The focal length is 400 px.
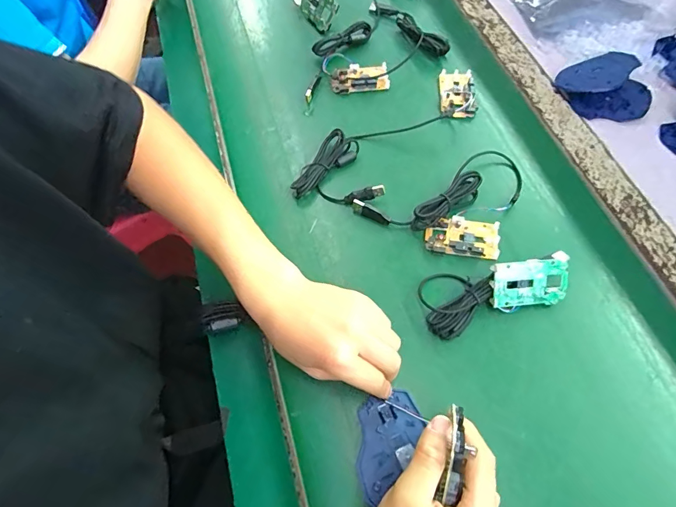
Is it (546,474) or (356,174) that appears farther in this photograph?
(356,174)

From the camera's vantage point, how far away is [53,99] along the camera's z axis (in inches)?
11.57

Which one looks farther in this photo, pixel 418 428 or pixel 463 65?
pixel 463 65

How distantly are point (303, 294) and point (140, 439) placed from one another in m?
0.185

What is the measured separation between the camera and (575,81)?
530 mm

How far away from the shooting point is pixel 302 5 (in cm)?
63.8

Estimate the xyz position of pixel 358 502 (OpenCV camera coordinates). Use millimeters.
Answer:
(18, 209, 330)

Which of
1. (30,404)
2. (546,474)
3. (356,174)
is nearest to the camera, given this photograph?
(30,404)

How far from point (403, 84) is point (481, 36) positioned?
0.161 m

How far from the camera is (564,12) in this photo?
60.1cm

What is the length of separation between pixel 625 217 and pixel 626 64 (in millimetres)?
234

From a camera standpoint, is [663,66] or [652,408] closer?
[652,408]

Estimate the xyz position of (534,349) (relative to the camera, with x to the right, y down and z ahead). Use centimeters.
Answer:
(19.4, 9.5, 38.2)

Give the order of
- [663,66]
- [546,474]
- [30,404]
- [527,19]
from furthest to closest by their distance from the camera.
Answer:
[527,19] → [663,66] → [546,474] → [30,404]

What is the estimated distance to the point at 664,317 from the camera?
1.288 feet

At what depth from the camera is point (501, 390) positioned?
366mm

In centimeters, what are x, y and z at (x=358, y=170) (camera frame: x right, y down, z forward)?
(2.6, -10.3, 49.3)

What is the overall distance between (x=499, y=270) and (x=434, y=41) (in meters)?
0.381

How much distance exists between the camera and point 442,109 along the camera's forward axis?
536 mm

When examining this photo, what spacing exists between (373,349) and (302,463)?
127 millimetres

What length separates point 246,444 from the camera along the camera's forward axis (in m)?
0.355

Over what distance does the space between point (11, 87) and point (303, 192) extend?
27.2 centimetres

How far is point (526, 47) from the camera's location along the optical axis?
1.915 feet
